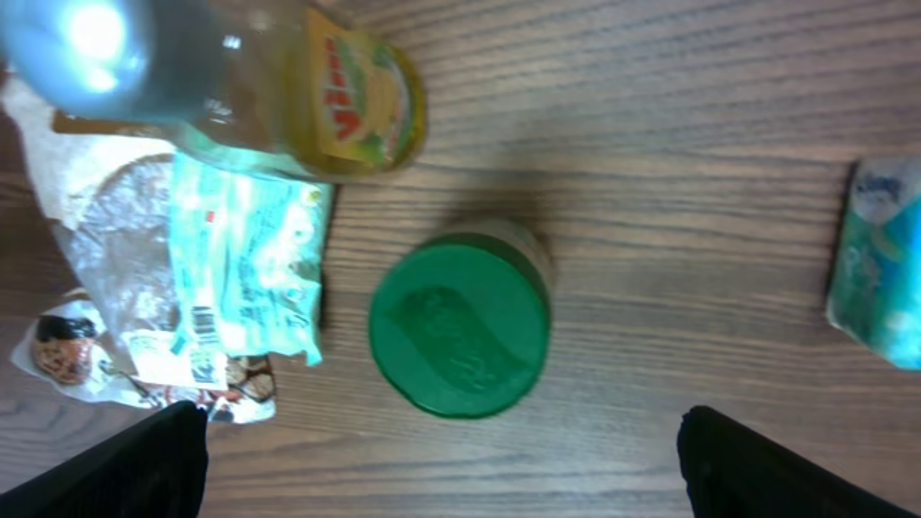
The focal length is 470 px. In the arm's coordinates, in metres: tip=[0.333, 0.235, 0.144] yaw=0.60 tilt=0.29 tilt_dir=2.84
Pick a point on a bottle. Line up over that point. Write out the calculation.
Bottle: pixel (279, 94)
Where the gripper would land: (492, 319)
Error right in the image ≈ -0.052 m
Error up in the image ≈ 0.069 m
Image right, in the arm's axes = (cos(yaw), sin(yaw)) = (cos(0.60), sin(0.60)) = (0.825, 0.565)
Image up, in the arm's axes = (-sin(yaw), cos(yaw)) = (-0.565, 0.825)
Move = error right × image right + error up × image up = -0.052 × (0.825, 0.565) + 0.069 × (-0.565, 0.825) = (-0.082, 0.028) m
New position = tip + move = (0.333, 0.235) + (-0.082, 0.028) = (0.251, 0.263) m
Length of the move = √((-0.082)² + 0.028²) = 0.087 m
Already lined up (within 0.02 m)? 0.087 ≥ 0.02, so no
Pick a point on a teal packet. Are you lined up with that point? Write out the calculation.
Teal packet: pixel (874, 295)
Where the gripper would land: (492, 319)
Error right in the image ≈ 0.141 m
Error up in the image ≈ 0.004 m
Image right, in the arm's axes = (cos(yaw), sin(yaw)) = (cos(0.60), sin(0.60)) = (0.825, 0.565)
Image up, in the arm's axes = (-sin(yaw), cos(yaw)) = (-0.565, 0.825)
Move = error right × image right + error up × image up = 0.141 × (0.825, 0.565) + 0.004 × (-0.565, 0.825) = (0.114, 0.083) m
New position = tip + move = (0.333, 0.235) + (0.114, 0.083) = (0.447, 0.318) m
Length of the move = √(0.114² + 0.083²) = 0.141 m
Lined up (within 0.02 m)? 0.141 ≥ 0.02, so no
